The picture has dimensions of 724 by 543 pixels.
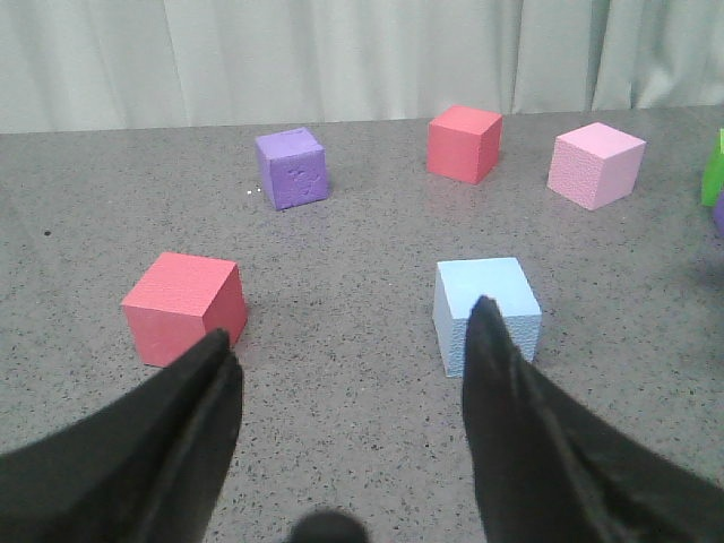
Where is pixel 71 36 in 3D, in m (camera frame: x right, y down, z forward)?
(-0.359, -0.259, 0.691)

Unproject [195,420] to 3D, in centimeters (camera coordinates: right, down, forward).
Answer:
(-2.7, 2.8, 8.9)

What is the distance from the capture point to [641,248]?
1.686ft

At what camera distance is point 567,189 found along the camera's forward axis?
0.582m

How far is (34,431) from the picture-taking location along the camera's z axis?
1.223ft

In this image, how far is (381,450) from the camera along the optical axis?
35.3 cm

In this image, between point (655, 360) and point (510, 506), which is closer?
point (510, 506)

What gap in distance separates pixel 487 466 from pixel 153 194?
58.7cm

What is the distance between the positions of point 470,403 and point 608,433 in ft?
0.122

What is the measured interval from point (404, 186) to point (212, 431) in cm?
53.8

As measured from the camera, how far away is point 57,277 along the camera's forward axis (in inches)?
19.89

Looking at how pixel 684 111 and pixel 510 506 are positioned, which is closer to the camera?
pixel 510 506

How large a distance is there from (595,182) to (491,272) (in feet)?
0.709

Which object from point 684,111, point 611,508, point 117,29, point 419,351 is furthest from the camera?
point 684,111

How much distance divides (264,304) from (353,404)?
0.129m

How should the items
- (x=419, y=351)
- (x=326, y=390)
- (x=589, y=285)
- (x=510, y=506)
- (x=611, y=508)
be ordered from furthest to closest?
(x=589, y=285), (x=419, y=351), (x=326, y=390), (x=510, y=506), (x=611, y=508)

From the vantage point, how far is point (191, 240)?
547 millimetres

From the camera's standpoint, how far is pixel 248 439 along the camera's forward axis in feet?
1.191

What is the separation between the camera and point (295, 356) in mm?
419

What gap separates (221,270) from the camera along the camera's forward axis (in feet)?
1.336

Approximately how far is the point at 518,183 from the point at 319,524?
1.782 feet

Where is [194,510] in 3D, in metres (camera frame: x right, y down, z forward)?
(-0.027, 0.043, 0.090)

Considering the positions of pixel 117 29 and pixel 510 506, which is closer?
pixel 510 506
